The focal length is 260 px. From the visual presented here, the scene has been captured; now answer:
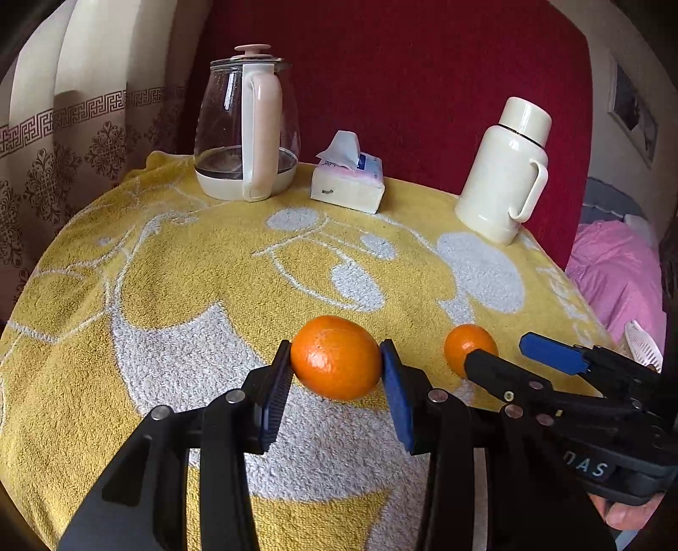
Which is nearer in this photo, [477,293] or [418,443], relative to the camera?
[418,443]

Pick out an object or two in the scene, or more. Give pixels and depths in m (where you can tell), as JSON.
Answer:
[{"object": "glass kettle", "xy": [246, 127]}, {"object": "pink blanket", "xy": [615, 271]}, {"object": "yellow towel", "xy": [178, 271], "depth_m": 0.192}, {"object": "cream thermos", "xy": [507, 170], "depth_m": 0.306}, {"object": "tissue pack", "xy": [348, 180], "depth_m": 0.313}]

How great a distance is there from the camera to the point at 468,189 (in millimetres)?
381

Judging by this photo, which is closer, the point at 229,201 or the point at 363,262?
the point at 363,262

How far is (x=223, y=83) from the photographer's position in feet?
0.729

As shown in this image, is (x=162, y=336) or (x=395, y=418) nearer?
(x=395, y=418)

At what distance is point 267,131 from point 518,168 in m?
0.347

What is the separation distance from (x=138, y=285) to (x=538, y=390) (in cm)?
26.4

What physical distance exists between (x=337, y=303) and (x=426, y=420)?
0.459 feet

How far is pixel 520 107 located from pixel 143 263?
1.694 ft

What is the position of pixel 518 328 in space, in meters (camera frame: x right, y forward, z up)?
(0.188, 0.219, -0.051)

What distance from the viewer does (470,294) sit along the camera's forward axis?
0.246 meters

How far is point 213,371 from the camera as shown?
0.141 metres

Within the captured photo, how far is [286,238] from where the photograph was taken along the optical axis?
250 millimetres

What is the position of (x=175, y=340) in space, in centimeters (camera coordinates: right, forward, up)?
(-10.9, 14.9, -4.1)

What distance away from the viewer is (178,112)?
0.646 m

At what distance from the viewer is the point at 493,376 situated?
0.107 meters

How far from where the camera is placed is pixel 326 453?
0.390 feet
